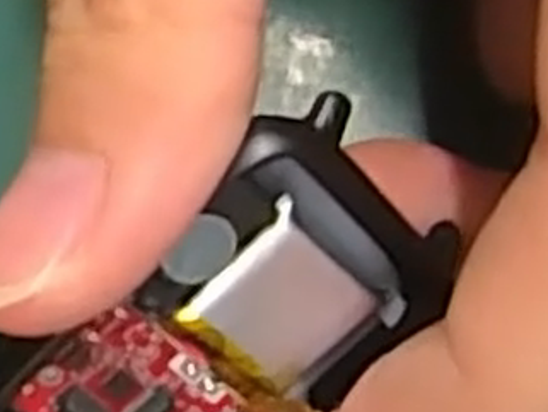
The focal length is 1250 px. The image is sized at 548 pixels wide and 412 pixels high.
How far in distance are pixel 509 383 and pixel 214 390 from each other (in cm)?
3.1

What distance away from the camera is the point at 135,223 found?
10.1 cm

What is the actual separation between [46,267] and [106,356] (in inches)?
0.72

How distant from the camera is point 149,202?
0.10m

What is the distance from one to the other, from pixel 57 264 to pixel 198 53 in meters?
0.02

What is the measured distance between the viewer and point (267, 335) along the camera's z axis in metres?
0.12

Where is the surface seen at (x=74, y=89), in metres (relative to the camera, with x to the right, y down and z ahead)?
(-0.017, -0.010, 0.105)

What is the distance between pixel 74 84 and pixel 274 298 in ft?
0.10

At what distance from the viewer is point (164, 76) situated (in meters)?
0.10

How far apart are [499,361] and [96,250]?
0.04m

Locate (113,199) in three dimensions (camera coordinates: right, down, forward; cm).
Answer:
(-1.3, -0.1, 10.1)

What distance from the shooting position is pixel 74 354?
114mm

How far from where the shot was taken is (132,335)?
0.12 m

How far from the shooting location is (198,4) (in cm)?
10.3

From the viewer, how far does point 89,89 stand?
0.343 ft

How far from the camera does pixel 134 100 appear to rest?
0.10m

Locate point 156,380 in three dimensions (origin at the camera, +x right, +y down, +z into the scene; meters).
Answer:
(-0.011, 0.017, 0.120)
